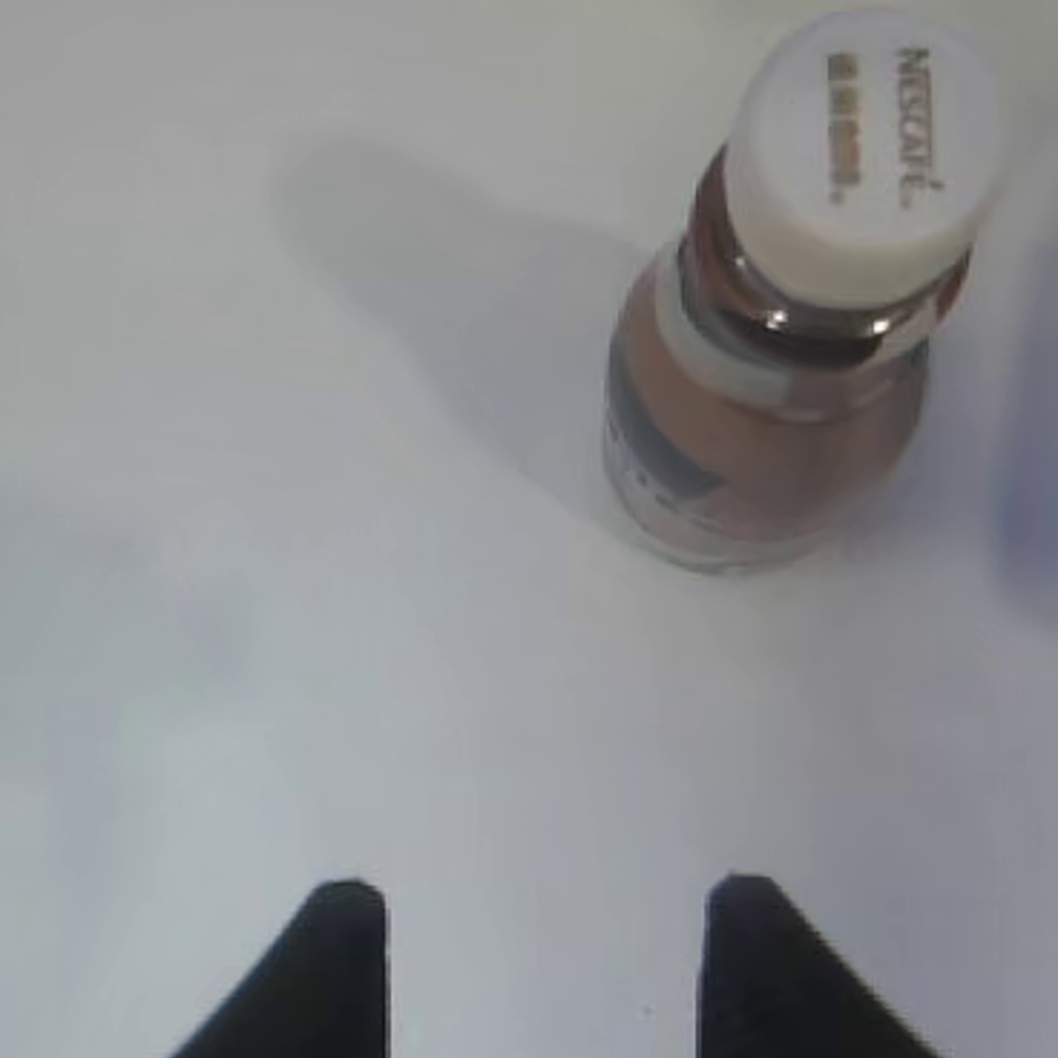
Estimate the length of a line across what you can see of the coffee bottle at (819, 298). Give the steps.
Real span: about 4.0 cm
Opposite edges: (671, 248), (932, 337)
Span in the image = sqrt((932 - 671)^2 + (337 - 248)^2) = 276 px
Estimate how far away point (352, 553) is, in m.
0.330
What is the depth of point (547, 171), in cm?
34.0
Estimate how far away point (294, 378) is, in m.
0.336
